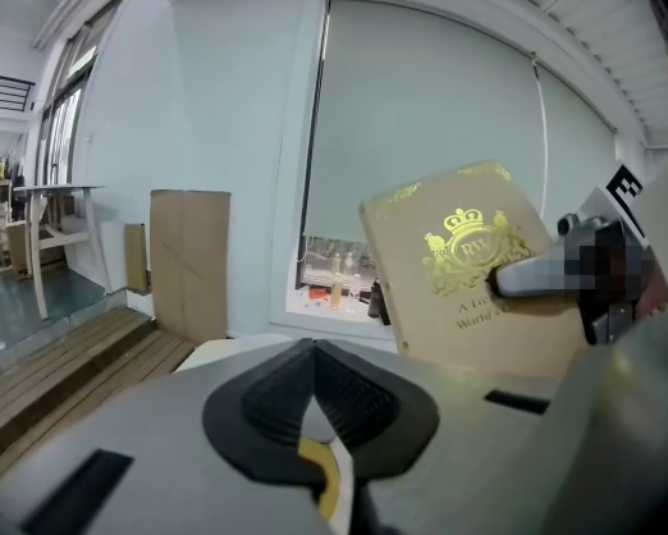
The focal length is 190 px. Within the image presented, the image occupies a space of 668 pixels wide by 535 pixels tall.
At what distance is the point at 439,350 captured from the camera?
0.15 m

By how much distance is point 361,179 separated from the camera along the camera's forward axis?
1042 mm

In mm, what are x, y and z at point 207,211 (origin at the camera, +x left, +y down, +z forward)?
(684, -296, 890)

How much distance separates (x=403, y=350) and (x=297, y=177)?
0.92 metres

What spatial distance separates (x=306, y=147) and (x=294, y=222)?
1.430 feet

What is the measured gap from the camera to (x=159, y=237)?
923 mm

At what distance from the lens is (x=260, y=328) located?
1.09 m

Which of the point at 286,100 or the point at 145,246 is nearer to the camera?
the point at 286,100

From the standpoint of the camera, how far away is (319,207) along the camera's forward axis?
3.586ft

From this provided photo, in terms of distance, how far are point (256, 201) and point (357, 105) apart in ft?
2.73

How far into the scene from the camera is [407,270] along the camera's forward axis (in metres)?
0.16

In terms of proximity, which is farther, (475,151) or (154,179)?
(475,151)

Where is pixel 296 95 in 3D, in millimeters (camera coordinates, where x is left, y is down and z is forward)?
(172, -859, 734)

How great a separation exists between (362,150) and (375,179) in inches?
7.46

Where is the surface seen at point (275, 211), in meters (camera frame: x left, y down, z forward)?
(0.286, -0.274, 0.892)

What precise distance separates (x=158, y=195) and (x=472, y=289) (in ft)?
4.81

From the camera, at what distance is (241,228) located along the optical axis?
92.8 centimetres

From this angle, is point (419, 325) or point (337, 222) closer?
point (419, 325)

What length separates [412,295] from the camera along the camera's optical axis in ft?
0.53

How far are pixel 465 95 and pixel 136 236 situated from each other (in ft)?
7.96

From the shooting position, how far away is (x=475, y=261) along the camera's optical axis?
0.15 meters
